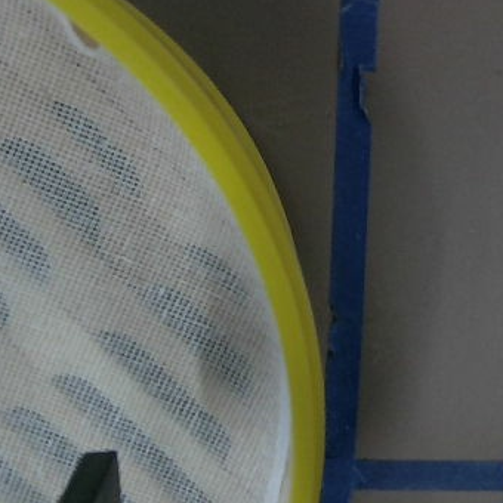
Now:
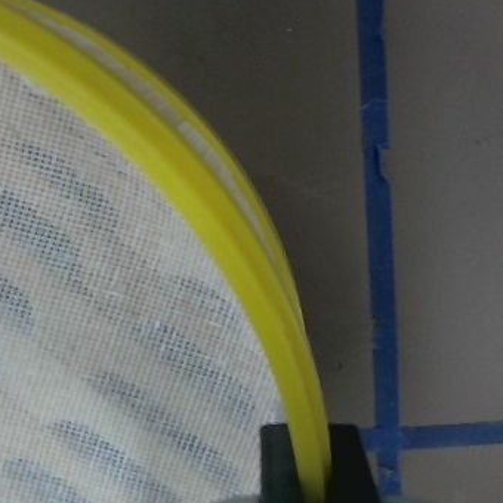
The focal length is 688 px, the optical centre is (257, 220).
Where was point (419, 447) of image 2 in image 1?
[379, 488]
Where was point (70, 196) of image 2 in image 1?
moved
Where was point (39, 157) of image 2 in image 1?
moved
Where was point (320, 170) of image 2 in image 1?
[275, 94]
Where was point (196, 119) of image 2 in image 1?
moved
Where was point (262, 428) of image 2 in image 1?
moved
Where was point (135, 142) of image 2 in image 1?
moved
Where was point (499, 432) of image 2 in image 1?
[488, 476]
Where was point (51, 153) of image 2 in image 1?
moved
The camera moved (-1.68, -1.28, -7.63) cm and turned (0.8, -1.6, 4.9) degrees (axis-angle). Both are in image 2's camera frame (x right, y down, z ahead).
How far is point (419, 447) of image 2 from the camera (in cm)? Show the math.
In image 1: (379, 488)
Lens distortion: small
Corrected for the turn = (379, 488) rotated by (-0.8, 1.6, -4.9) degrees = (423, 488)
Parallax in y = 488 - 447 = 41 px
Pixels from centre = 488 - 220 = 268 px
Depth = (focal length · move down - pixels from centre · move ahead) / parallax = (688 · (-1.28) - 268 · (-7.63)) / 41 = (-880.64 - (-2044.84)) / 41 = 1164.2 / 41 = 28.4 cm
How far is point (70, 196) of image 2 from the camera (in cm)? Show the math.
In image 1: it moved, so can't triangulate
Estimated depth ≈ 15.3 cm
